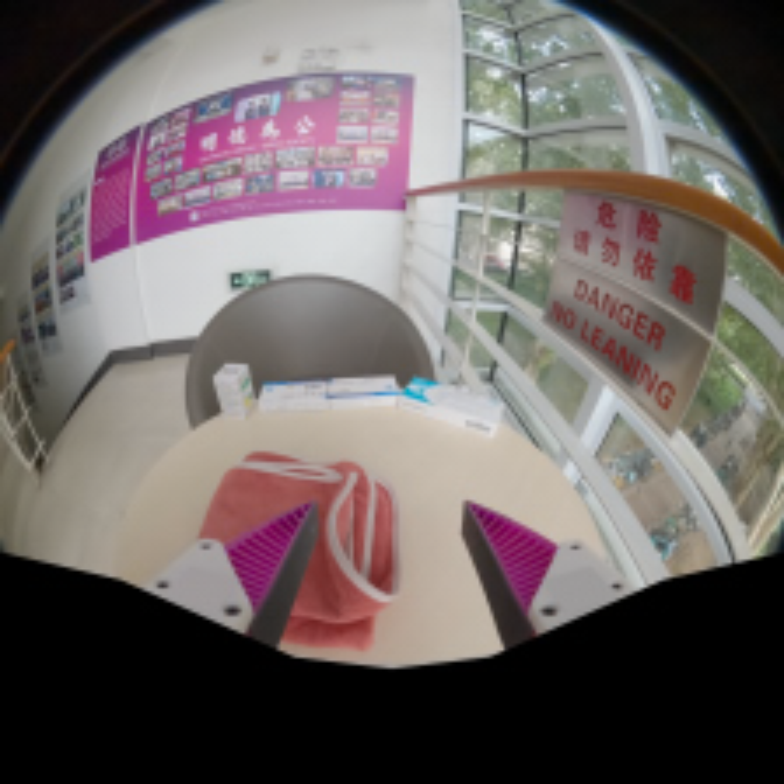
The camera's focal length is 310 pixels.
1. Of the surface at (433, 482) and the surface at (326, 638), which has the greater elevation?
surface at (326, 638)
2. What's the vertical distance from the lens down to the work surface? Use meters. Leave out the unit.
0.284
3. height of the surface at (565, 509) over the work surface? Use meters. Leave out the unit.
0.000
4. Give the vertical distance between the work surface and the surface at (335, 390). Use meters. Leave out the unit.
0.020
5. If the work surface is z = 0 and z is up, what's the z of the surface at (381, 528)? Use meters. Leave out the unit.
0.033
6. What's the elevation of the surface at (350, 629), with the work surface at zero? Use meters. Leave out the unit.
0.023
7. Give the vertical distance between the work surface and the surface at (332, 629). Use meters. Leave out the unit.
0.022
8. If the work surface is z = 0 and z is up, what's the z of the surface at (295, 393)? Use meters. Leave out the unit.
0.020
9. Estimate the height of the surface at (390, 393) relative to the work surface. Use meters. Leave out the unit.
0.018
